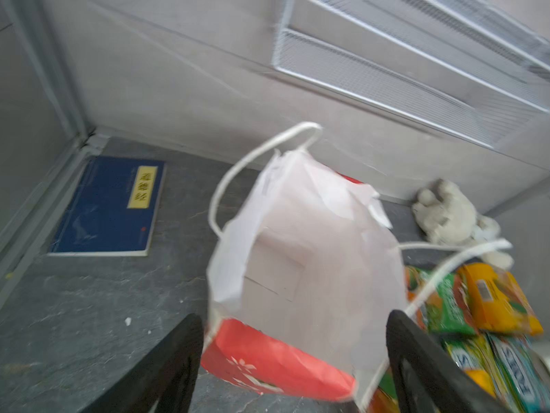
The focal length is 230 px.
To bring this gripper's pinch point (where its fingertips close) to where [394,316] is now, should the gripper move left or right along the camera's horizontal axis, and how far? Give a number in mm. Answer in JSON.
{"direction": "right", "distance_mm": 36}

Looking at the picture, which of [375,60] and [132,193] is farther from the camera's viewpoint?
[132,193]

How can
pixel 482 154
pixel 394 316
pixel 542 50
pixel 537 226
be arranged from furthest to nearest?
pixel 537 226 → pixel 482 154 → pixel 542 50 → pixel 394 316

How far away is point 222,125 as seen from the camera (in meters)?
0.53

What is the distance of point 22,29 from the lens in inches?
14.57

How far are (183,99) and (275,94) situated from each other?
188 millimetres

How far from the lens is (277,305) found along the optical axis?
0.43 meters

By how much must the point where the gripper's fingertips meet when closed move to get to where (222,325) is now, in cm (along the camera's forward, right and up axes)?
(7.0, -4.3, -2.9)

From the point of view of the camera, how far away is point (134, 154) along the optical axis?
513mm

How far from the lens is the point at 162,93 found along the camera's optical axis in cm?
47.4

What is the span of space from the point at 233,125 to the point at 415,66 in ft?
1.25

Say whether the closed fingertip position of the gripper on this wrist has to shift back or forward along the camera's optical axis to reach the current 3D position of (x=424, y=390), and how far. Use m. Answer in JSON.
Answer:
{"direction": "back", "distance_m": 0.037}

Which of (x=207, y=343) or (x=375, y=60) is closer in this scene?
(x=207, y=343)

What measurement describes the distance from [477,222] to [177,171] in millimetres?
783

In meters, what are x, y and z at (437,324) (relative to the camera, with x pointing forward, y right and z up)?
(0.479, 0.351, -0.237)

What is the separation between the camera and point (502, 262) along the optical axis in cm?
58.6

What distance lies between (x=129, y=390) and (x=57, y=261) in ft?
1.40

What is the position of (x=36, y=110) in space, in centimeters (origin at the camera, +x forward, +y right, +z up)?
(43.1, -40.7, 15.4)

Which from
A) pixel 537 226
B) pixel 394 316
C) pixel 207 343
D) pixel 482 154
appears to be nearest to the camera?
pixel 394 316

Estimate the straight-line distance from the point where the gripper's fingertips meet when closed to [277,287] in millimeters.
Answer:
364

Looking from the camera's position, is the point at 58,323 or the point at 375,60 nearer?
the point at 58,323

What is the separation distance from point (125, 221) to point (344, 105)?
46.4 cm

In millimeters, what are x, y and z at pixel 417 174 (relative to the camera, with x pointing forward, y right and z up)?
(618, 406, 86)

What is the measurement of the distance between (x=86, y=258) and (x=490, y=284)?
0.82 meters

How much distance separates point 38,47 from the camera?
394 mm

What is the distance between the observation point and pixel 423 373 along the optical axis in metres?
0.06

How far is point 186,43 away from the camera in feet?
1.31
